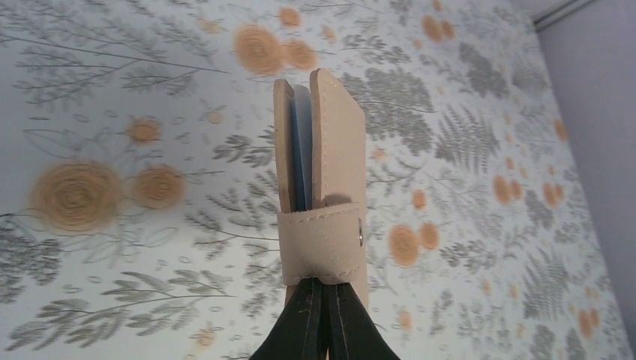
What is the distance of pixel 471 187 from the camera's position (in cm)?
40.0

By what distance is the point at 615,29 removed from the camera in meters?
0.62

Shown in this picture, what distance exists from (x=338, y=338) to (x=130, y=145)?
19.3 cm

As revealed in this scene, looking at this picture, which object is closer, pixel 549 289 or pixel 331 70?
pixel 331 70

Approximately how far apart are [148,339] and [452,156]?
13.99 inches

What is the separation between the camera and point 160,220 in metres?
0.20

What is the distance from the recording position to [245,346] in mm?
212

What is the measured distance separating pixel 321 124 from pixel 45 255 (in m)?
0.17

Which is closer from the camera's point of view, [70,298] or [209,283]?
[70,298]

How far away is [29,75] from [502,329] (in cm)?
47.6

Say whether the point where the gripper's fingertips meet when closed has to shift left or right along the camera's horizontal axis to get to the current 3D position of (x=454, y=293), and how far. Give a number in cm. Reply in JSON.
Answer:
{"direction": "right", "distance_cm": 14.0}

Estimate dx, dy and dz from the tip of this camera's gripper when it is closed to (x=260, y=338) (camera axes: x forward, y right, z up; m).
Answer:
(0.123, -0.042, -0.073)

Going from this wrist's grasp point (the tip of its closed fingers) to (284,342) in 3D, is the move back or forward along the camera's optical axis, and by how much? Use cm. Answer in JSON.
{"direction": "back", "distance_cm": 3.7}

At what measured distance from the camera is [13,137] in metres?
0.17

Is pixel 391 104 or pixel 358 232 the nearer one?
pixel 358 232

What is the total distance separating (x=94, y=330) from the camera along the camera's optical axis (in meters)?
0.17

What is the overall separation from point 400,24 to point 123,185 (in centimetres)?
35.9

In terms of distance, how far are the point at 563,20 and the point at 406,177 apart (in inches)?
25.70

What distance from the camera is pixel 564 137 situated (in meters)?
0.62

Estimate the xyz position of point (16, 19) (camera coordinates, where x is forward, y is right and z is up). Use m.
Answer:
(0.186, -0.174, 0.092)

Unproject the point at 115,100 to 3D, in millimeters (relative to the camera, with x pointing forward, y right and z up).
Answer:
(204, -129, 50)

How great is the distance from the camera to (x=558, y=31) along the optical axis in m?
0.70

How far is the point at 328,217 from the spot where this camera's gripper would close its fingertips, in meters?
0.03

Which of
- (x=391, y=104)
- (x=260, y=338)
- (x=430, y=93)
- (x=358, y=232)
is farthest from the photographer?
(x=430, y=93)

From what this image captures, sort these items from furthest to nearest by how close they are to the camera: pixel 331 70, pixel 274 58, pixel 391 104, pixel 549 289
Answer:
pixel 549 289
pixel 391 104
pixel 331 70
pixel 274 58

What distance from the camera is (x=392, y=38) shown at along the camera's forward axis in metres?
0.38

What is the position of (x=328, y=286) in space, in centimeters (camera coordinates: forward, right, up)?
(8.5, 0.2, -2.8)
